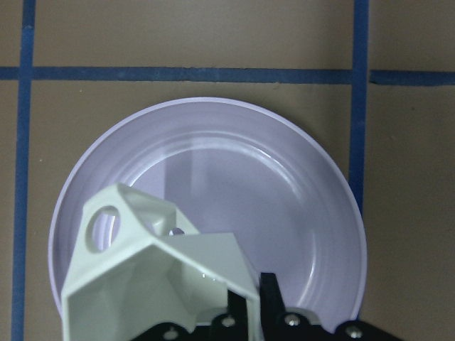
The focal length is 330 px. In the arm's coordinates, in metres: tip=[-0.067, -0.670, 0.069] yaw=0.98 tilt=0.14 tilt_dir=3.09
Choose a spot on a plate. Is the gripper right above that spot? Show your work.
Plate: at (240, 170)
Where the gripper would land: (254, 258)
Error right in the picture ≈ -0.009 m
Error up in the picture ≈ 0.060 m
Picture right, in the arm's axes = (cos(yaw), sin(yaw)) = (cos(0.98), sin(0.98)) = (0.557, 0.830)
Picture up, in the arm's axes = (-sin(yaw), cos(yaw)) = (-0.830, 0.557)
Move = error right × picture right + error up × picture up = -0.009 × (0.557, 0.830) + 0.060 × (-0.830, 0.557) = (-0.055, 0.026) m
Target = tip + move = (-0.067, -0.670) + (-0.055, 0.026) = (-0.122, -0.644) m
Length of the move = √((-0.055)² + 0.026²) = 0.061 m
Lined up (within 0.02 m)? 0.061 ≥ 0.02, so no
